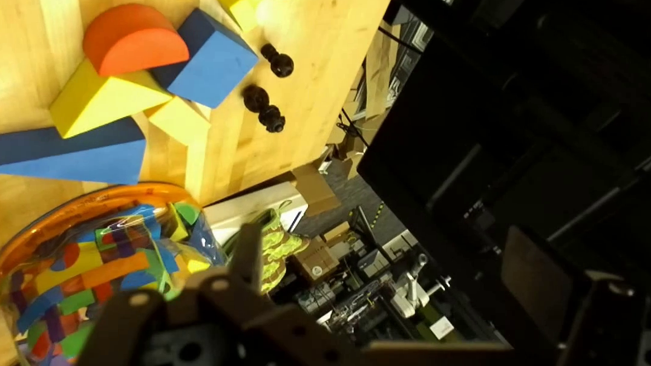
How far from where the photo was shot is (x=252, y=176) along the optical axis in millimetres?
719

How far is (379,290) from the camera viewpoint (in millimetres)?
4311

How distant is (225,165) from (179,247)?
0.173m

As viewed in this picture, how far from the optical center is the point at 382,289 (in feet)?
14.177

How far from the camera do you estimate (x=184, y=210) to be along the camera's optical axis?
1.844 ft

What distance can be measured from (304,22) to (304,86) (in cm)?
11.4

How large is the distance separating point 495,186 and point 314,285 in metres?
2.880

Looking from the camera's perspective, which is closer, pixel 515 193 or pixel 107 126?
pixel 107 126

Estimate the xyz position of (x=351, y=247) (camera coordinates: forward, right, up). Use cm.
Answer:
(431.9, 25.1, -62.4)

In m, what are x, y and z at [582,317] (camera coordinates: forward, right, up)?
(0.097, 0.055, -0.029)

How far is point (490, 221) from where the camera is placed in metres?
1.106

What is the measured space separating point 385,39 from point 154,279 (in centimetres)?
184.5

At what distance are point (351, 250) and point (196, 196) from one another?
147.04 inches

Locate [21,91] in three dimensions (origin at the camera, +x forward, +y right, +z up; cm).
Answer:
(35.8, -25.3, 7.6)

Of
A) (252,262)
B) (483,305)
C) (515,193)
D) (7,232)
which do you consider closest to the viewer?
(252,262)

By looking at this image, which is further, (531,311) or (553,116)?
(553,116)

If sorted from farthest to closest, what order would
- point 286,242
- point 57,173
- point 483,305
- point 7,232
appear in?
point 483,305, point 286,242, point 7,232, point 57,173

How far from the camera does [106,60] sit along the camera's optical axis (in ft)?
1.127

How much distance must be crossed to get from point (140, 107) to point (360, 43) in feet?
1.098

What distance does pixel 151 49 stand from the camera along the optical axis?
359mm

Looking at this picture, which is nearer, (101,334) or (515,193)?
(101,334)

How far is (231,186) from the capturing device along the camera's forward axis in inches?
27.45

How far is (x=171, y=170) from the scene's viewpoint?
0.570 metres
